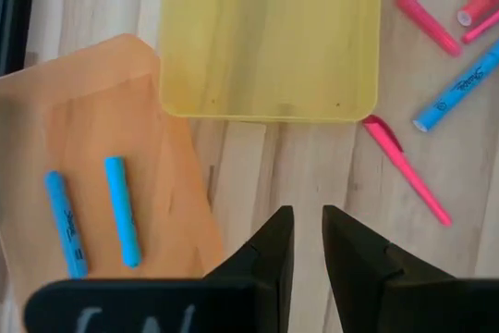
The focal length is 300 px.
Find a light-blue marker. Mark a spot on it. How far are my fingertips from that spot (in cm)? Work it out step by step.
Where the fingertips would meet: at (310, 221), depth ≈ 11.0 cm
Light-blue marker: at (115, 162), depth ≈ 31.5 cm
Ahead = object depth - fingertip depth = 31.5 - 11.0 = 20.5 cm
Right of the fingertips ≈ -18.7 cm
Down from the fingertips ≈ -2.6 cm
Distance = sqrt(ahead^2 + right^2 + down^2) = sqrt(20.5^2 + (-18.7)^2 + (-2.6)^2) = 27.9 cm
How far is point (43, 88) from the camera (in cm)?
30.4
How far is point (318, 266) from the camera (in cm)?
31.2
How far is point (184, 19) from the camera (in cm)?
32.4
